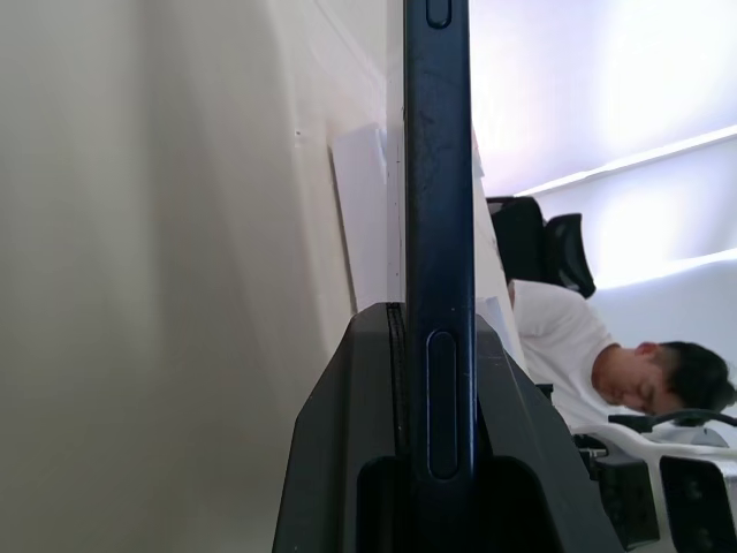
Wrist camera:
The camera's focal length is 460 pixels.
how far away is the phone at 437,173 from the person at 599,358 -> 117.1 centimeters
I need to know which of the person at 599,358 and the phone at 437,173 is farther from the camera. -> the person
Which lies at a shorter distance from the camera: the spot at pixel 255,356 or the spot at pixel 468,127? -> the spot at pixel 468,127
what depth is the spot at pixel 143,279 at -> 9.3 centimeters
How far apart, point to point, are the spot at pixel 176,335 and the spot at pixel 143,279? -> 1.4 centimeters
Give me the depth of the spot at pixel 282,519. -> 5.5 centimeters
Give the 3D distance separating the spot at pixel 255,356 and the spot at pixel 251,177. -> 5.4 centimeters
